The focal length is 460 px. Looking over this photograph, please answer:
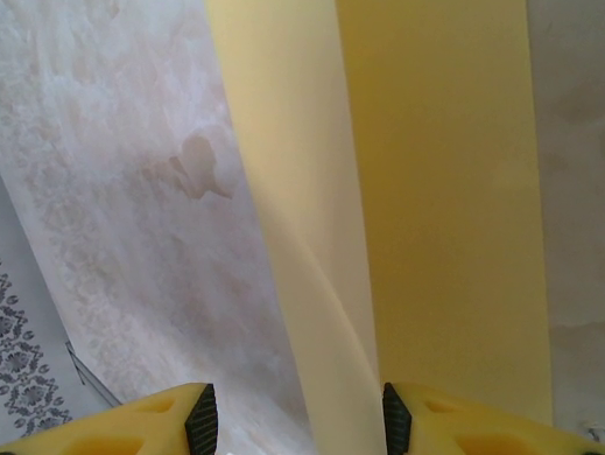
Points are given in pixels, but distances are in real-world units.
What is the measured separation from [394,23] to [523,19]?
0.088ft

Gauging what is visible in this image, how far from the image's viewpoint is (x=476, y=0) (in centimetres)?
8.7

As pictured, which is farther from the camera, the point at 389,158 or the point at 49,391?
the point at 49,391

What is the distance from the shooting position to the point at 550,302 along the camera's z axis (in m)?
0.099

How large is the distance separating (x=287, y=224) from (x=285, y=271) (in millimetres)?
21

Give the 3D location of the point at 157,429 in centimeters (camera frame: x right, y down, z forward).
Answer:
(-2.2, 3.1, 7.0)

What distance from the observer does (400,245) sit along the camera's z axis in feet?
0.396

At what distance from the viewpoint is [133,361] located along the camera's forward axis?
1.332 ft

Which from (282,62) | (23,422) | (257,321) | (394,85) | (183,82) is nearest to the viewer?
(394,85)

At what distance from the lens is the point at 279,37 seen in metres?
0.127

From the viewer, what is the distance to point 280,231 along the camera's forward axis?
162 millimetres

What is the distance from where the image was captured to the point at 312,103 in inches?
4.95

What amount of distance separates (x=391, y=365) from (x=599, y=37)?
0.332ft

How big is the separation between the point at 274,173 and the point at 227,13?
0.051 m

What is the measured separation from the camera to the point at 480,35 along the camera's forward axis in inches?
3.51

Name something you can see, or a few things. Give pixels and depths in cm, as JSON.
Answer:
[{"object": "paper", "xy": [437, 156], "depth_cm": 10.4}]

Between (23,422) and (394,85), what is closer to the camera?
(394,85)

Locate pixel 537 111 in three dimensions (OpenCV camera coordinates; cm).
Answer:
(4.5, -2.2, 8.7)
